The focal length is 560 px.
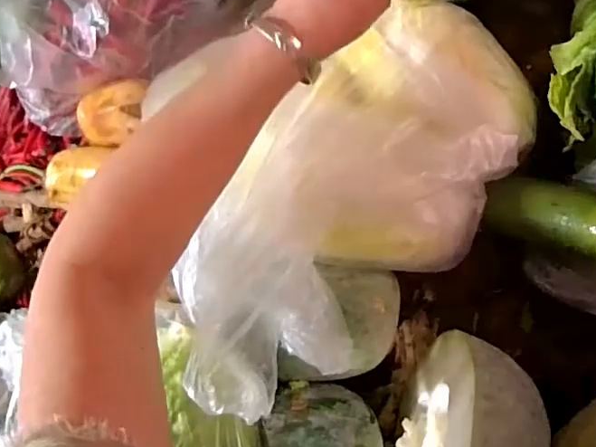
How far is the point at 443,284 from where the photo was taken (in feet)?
1.599

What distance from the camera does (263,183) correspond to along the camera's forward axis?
0.406m

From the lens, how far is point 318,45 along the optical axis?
334 mm

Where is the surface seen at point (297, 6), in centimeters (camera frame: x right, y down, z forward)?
(-0.3, -13.6, 33.4)

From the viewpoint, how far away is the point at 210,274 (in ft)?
1.264

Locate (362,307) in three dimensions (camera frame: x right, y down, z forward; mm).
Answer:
(49, 66, 433)

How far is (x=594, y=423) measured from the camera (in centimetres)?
35.9

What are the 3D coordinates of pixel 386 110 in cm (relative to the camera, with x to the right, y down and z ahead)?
(6.6, -8.4, 40.6)

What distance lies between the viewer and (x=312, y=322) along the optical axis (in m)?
0.396

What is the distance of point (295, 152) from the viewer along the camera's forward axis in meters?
0.402

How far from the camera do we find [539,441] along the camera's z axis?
358mm

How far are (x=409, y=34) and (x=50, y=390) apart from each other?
378 millimetres

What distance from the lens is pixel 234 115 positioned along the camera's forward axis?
1.081 ft
